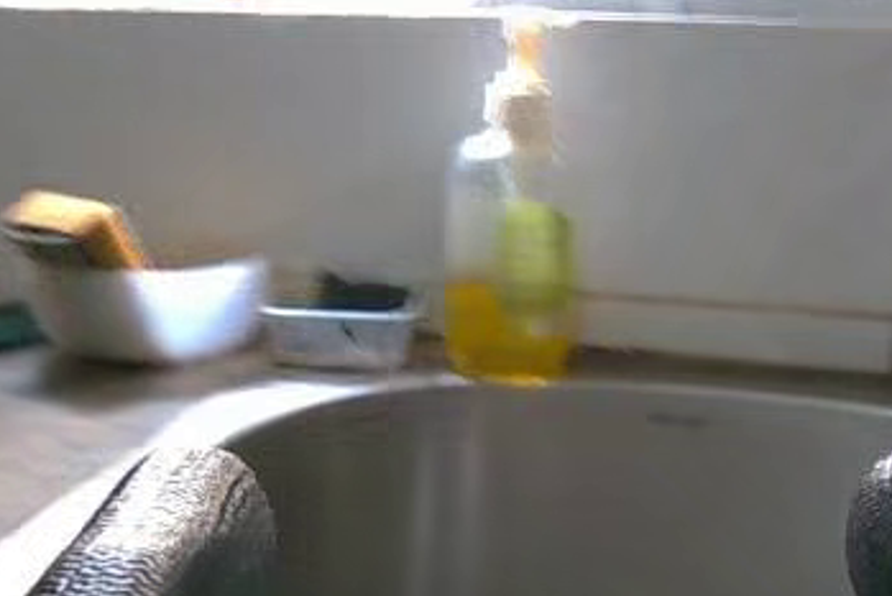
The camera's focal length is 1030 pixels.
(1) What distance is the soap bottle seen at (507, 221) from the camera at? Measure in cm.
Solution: 54.4
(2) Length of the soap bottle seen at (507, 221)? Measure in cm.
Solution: 18.9
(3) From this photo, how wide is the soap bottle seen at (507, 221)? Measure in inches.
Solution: 2.5
